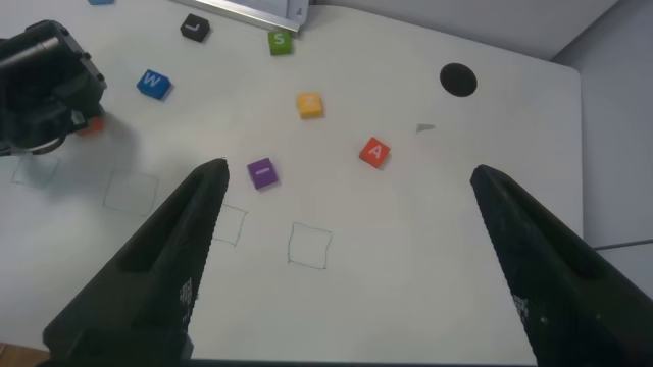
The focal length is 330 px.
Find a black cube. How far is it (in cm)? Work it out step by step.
Location: (196, 29)
Opposite edges: (184, 22), (207, 34)
Size in pixels = √((207 − 184)² + (34 − 22)²) = 26 px
Physical size ≈ 3.5 cm
Depth = focal length × physical size / size in pixels = 330 × 3.5 / 26 = 44.4 cm
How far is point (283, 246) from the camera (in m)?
0.405
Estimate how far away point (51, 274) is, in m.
0.369
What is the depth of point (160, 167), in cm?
41.7
